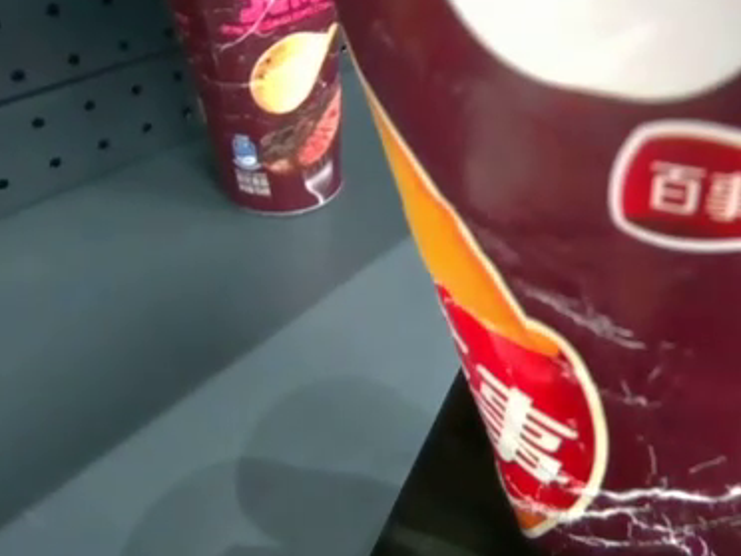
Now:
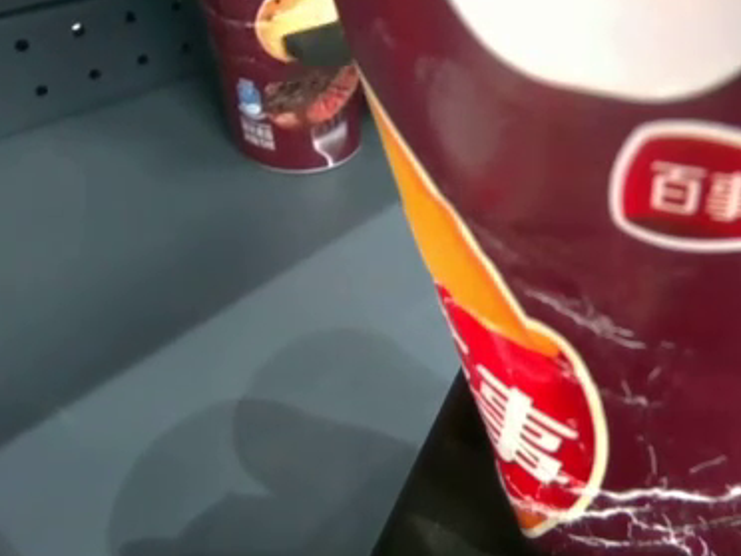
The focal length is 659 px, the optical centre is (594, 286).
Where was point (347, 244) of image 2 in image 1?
[342, 295]
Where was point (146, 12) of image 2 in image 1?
[150, 84]
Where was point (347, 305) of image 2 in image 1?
[343, 356]
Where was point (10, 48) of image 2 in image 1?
[28, 126]
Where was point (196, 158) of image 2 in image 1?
[196, 219]
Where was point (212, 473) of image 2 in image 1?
[219, 524]
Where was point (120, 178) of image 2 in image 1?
[125, 242]
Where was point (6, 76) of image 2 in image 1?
[24, 152]
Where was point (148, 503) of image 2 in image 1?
[160, 555]
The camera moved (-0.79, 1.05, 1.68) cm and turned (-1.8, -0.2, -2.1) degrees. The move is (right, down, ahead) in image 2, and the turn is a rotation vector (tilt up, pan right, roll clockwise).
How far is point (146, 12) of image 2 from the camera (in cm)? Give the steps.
Same point in image 1: (150, 84)
Lens distortion: too large to triangulate
Depth by eye ≈ 32.8 cm
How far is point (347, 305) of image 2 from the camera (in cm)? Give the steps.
Same point in image 1: (343, 356)
Lens distortion: small
Corrected for the turn = (343, 356) rotated by (1.8, 0.2, 2.1) degrees = (344, 326)
Shift in y = 326 − 305 = 21 px
Pixels from centre = 326 − 286 = 40 px
Depth = (focal length × move down − pixels from centre × move ahead) ÷ shift = (659 × 1.05 − 40 × 1.68) ÷ 21 = (691.95 − 67.2) ÷ 21 = 624.75 ÷ 21 = 29.8 cm
